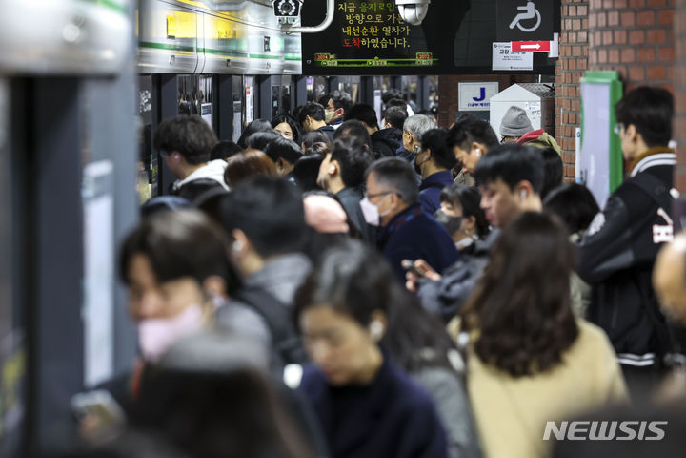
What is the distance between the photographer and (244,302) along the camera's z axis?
5504 mm

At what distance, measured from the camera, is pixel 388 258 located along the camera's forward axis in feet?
30.8

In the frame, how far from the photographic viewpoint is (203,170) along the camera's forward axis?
33.8 ft

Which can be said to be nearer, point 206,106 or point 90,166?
point 90,166

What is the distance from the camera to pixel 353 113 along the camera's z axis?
65.9 ft

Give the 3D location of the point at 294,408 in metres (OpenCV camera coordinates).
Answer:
(-0.09, 0.35, 4.48)

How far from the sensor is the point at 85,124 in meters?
5.47

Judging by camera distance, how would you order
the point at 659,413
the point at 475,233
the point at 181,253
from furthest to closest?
the point at 475,233
the point at 181,253
the point at 659,413

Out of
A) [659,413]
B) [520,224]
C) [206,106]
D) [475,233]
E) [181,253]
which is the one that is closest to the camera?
[659,413]

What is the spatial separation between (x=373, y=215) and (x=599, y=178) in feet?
6.74

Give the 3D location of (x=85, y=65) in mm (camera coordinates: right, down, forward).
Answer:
(-576, -365, 5094)

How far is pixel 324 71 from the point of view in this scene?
74.4 ft

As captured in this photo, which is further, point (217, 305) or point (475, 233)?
point (475, 233)

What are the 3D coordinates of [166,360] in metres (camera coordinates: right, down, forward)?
(-0.26, 0.19, 3.37)

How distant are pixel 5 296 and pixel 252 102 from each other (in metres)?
20.6

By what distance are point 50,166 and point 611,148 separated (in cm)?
616

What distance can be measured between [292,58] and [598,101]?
17639 millimetres

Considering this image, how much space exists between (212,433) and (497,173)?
5.18 m

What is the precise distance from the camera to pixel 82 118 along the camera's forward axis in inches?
213

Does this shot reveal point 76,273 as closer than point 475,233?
Yes

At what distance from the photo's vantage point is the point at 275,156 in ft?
42.3

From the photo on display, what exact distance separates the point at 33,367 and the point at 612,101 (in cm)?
626

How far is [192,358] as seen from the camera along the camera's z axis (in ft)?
10.9
